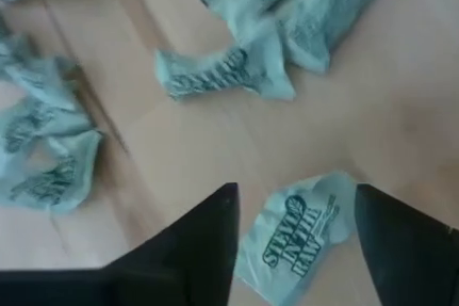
To aim directly at the packet at pixel 305,219, the end effector must shift, in its own camera frame, down.
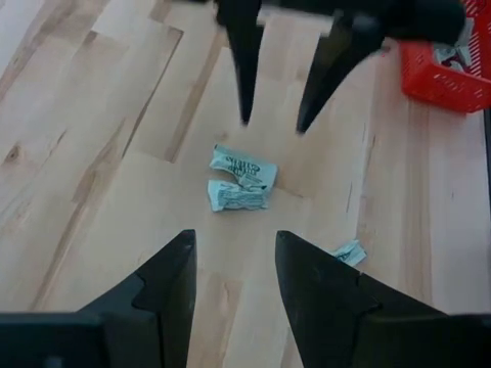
To aim directly at the red bin at pixel 469,91, the end effector must shift, in its own camera frame, up.
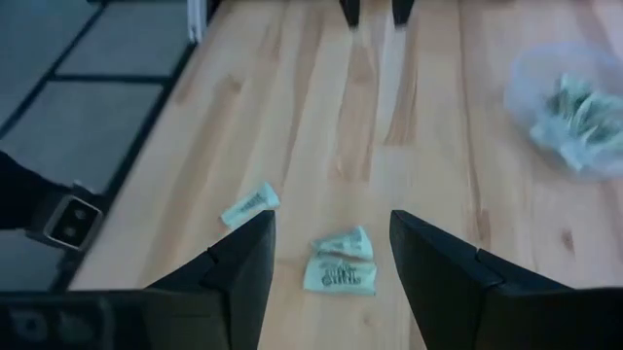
To aim directly at the pale green packet at pixel 336,276, the end effector must shift, in its own camera frame, down.
